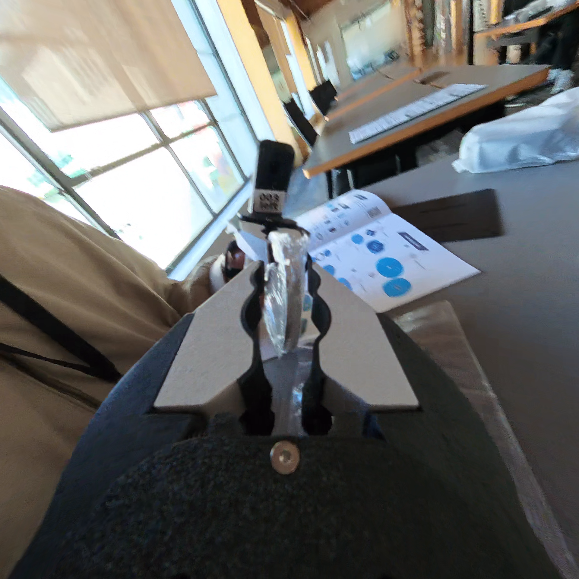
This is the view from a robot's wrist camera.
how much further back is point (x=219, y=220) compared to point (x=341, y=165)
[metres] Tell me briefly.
Looks like 1.886 meters.

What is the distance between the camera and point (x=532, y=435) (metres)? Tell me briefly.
Point (x=532, y=435) sits about 0.164 meters away.

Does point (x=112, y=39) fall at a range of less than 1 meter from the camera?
nope

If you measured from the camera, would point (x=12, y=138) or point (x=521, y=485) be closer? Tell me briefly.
The closer one is point (x=521, y=485).

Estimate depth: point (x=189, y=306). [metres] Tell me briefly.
It's about 0.385 meters away.

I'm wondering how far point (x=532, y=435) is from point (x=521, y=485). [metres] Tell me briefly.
It comes to 0.034 meters.

